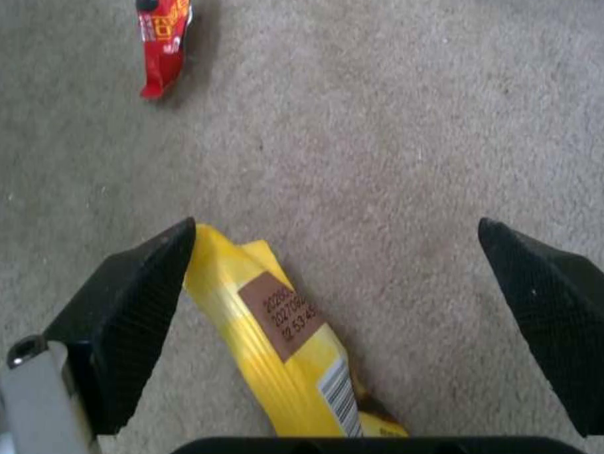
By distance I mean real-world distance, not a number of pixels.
Prompt: Kindly provide the distance between point (545, 108) and point (89, 243).
Response: 26.7 centimeters

Prompt: distance camera point (545, 108)
Response: 18.3 centimeters

Prompt: How far away from the viewer does point (306, 400) sit?
Response: 12.2 centimeters

Prompt: Give me the range from the camera to point (89, 243).
Response: 18.0 centimeters

Prompt: How much distance lies between point (194, 159) and point (561, 38), point to point?
Response: 23.0 centimeters

